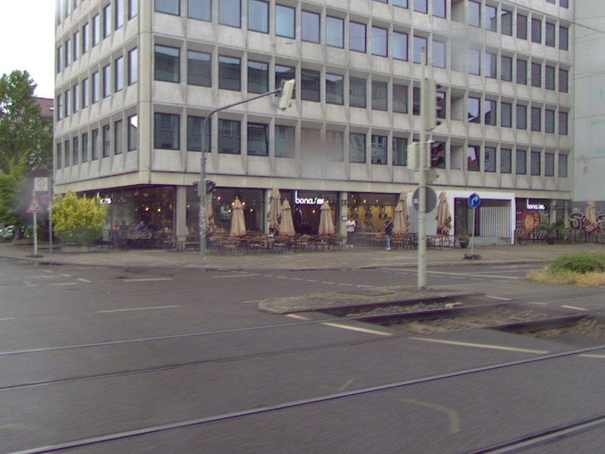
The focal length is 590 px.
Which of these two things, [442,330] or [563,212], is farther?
[563,212]

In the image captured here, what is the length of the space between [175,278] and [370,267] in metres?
7.15

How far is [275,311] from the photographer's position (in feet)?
29.8

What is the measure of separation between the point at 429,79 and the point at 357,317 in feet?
23.6

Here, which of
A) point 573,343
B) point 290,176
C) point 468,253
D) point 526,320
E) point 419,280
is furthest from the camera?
point 290,176

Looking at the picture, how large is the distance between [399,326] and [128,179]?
2379 cm

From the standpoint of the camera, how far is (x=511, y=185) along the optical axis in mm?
47745

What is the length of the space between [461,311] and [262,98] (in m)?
24.0

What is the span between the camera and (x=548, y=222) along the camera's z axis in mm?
44754

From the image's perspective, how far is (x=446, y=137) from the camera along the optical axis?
140 feet

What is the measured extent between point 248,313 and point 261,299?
1281 mm

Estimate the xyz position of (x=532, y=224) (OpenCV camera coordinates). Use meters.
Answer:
(15.87, -0.24, 44.65)

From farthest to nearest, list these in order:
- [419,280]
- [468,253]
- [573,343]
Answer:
[468,253], [419,280], [573,343]

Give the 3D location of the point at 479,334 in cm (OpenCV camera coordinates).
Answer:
(213, 127, 777)

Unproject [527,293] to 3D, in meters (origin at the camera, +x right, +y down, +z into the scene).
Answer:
(4.20, 1.22, 12.12)

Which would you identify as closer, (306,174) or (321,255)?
(321,255)

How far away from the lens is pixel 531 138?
49.1 metres

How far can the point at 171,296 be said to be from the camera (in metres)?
10.7

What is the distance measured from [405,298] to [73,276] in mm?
8449

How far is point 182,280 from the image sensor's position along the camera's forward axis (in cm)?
1421

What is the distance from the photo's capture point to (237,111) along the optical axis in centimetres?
3165

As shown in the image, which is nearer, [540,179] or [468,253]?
[468,253]

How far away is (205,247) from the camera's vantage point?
26683 millimetres
